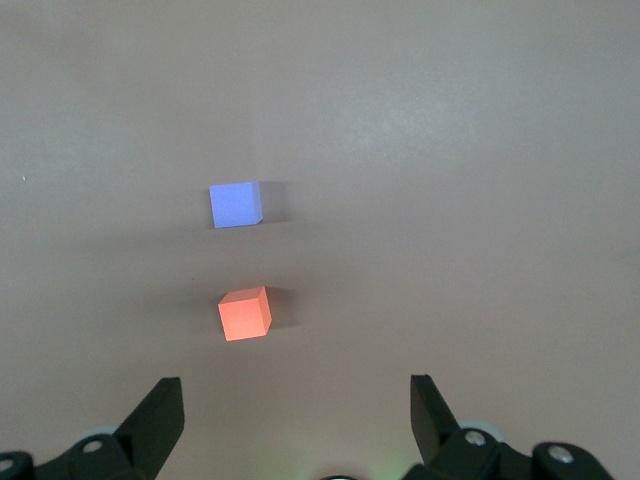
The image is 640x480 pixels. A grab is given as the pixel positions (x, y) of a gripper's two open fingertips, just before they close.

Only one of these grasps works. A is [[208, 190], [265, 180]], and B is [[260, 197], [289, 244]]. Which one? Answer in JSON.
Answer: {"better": "A", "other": "finger_hits_object"}

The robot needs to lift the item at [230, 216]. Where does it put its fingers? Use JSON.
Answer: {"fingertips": [[242, 231], [244, 173]]}

